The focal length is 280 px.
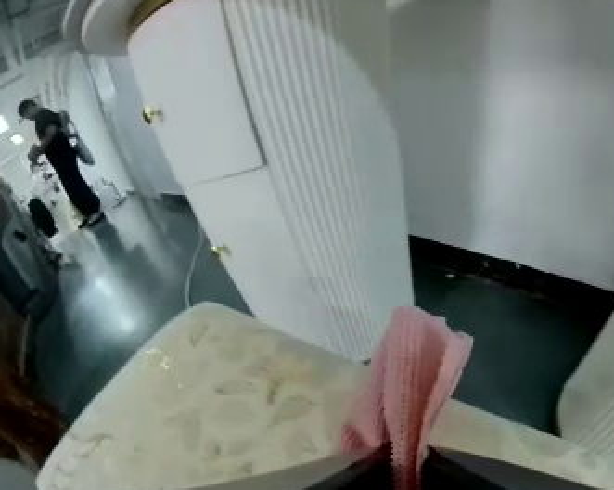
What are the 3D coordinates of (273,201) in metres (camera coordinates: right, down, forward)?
(-0.046, -0.059, 0.400)

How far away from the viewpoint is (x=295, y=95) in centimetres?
33.4

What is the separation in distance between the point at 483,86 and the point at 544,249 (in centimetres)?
42.0

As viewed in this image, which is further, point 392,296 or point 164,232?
point 164,232

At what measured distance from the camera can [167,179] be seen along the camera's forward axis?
2406mm

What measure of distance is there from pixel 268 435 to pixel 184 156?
0.382 m

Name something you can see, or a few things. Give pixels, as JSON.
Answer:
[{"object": "pink cloth", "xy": [410, 372]}]

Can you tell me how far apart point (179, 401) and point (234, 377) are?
4.1cm

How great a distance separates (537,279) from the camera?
1.886 feet

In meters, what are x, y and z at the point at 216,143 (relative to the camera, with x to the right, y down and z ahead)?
(-0.116, -0.127, 0.368)

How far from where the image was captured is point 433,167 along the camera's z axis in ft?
2.251

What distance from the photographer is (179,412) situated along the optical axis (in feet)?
0.505

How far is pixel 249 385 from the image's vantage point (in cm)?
15.4

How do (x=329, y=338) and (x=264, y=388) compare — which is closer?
(x=264, y=388)

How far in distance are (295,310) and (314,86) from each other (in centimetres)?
36.3

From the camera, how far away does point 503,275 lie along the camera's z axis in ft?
2.147

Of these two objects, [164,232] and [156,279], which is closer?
[156,279]

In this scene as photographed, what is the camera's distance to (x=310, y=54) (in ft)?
1.038
